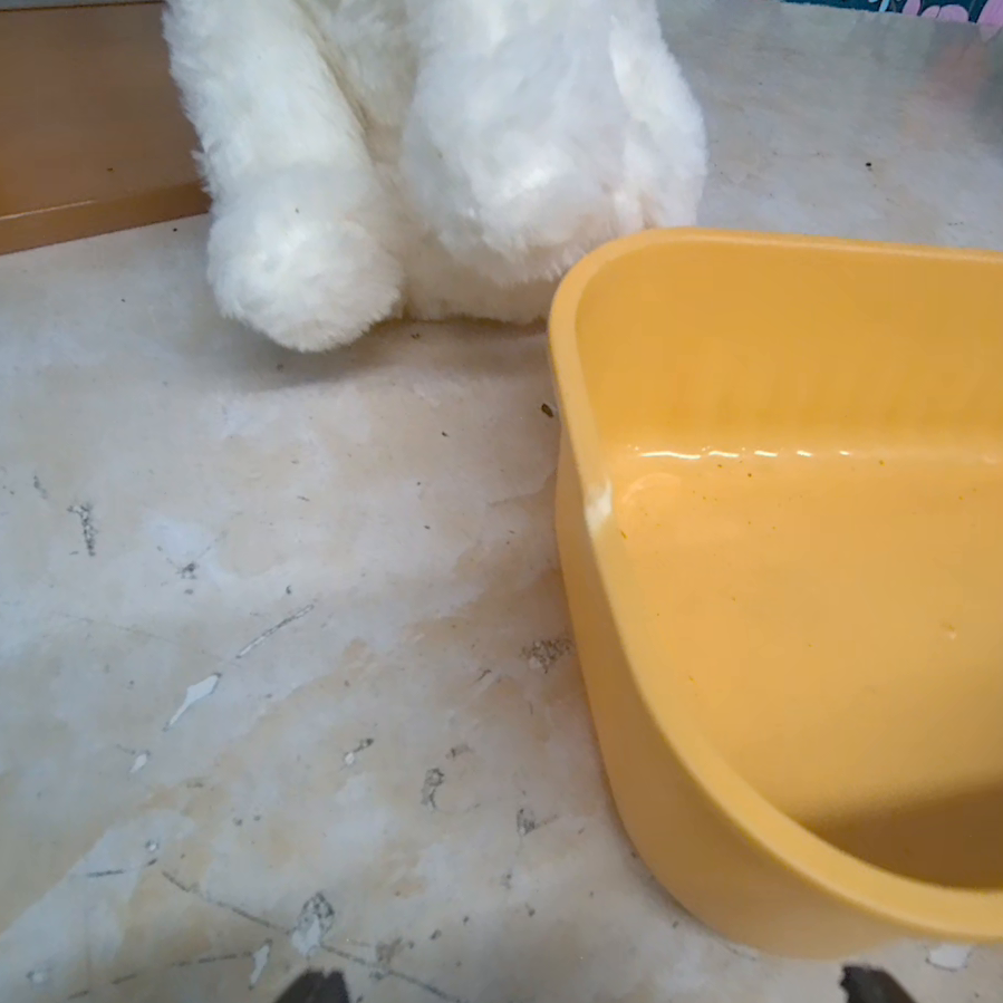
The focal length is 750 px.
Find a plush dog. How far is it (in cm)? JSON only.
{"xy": [436, 96], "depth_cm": 14.7}
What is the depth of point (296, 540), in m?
0.194
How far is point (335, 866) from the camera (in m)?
0.152
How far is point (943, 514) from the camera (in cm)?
24.4
